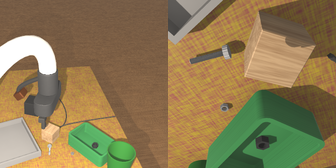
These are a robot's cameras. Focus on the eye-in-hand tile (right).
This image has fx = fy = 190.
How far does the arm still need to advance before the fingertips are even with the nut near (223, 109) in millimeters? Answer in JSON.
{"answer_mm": 119}

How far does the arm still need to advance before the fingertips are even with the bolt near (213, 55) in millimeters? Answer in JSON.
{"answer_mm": 110}

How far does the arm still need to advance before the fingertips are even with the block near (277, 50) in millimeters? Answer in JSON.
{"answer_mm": 73}

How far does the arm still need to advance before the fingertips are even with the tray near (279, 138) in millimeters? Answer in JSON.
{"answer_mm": 119}

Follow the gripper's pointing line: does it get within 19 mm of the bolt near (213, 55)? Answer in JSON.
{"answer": false}

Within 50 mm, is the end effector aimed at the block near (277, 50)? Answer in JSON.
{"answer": true}

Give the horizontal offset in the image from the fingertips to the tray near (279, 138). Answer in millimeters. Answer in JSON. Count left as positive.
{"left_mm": -51}

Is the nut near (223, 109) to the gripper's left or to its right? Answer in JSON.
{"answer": "left"}

